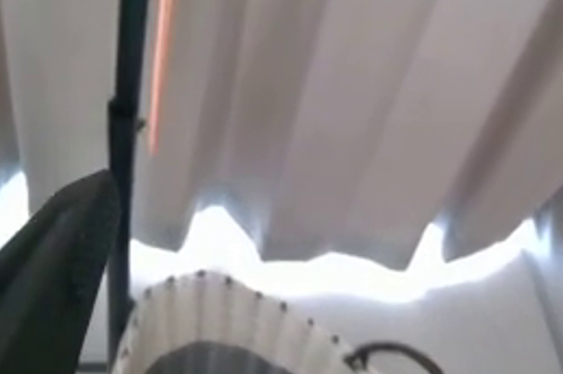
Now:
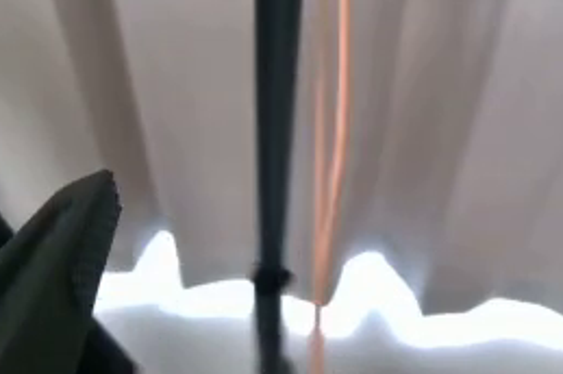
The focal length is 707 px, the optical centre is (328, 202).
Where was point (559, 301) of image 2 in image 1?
[387, 256]
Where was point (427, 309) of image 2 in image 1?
[266, 256]
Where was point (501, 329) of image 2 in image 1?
[335, 283]
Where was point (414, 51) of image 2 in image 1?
out of view
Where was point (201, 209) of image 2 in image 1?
[56, 144]
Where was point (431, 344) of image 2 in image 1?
[271, 293]
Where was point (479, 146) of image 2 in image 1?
[316, 93]
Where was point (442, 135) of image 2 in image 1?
[285, 82]
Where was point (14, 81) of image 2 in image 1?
out of view
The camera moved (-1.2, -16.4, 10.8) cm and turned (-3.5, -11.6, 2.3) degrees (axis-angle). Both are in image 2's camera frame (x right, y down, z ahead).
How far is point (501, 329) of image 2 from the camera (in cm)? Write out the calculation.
Match in image 1: (335, 283)
Lens distortion: small
With the camera's turn undone = (335, 283) rotated by (3.5, 11.6, -2.3) degrees = (482, 237)
Parallax in y = 237 - 329 = -92 px
Pixels from centre = 237 - 202 = 35 px
Depth = (focal length * move down - pixels from centre * move ahead) / parallax = (707 * (-16.4) - 35 * 10.8) / (-92) = (-11594.8 - 378) / (-92) = -11972.8 / (-92) = 130.1 cm
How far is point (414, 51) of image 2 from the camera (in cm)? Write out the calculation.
Match in image 1: out of view, so can't triangulate
Depth by eye: about 86.3 cm
